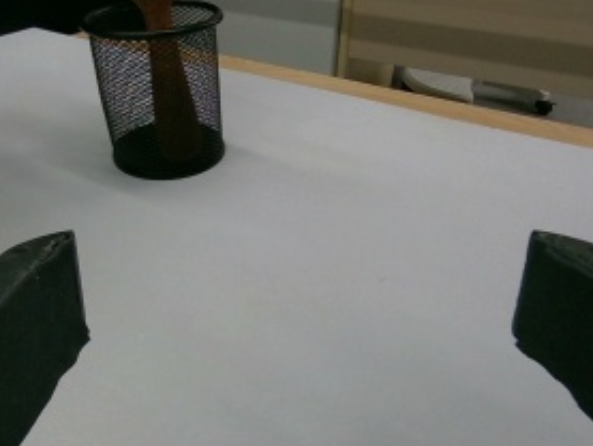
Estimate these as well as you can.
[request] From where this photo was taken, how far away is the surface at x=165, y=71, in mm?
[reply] Roughly 275 millimetres.
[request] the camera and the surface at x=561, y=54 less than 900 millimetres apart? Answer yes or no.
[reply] No.
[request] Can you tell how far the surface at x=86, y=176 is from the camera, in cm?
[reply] Around 30.7 centimetres.
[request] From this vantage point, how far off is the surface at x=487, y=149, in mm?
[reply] It's roughly 369 millimetres from the lens.
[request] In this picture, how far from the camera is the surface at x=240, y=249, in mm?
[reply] Close to 254 millimetres.
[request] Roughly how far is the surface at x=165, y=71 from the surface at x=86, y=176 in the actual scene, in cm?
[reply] They're about 9.4 centimetres apart.
